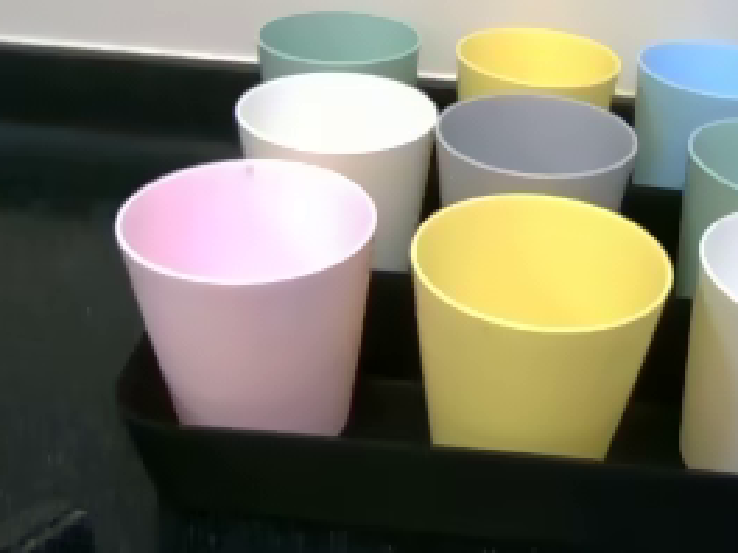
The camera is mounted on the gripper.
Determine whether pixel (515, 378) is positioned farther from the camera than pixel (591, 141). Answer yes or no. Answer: no
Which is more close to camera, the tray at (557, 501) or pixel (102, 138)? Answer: tray at (557, 501)
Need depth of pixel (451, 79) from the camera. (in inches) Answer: 19.4
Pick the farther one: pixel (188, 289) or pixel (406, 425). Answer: pixel (406, 425)
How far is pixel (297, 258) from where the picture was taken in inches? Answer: 12.2
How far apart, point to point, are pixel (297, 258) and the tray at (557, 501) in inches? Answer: 4.6
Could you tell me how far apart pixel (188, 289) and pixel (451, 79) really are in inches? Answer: 11.2
